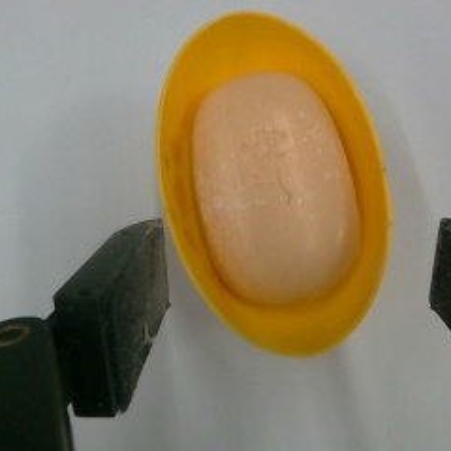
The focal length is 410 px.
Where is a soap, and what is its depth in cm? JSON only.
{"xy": [273, 175], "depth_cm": 14.4}
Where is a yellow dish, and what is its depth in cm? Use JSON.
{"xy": [247, 42], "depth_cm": 16.7}
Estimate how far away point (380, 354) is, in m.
0.17
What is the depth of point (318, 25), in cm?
22.3
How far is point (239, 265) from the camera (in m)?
0.14
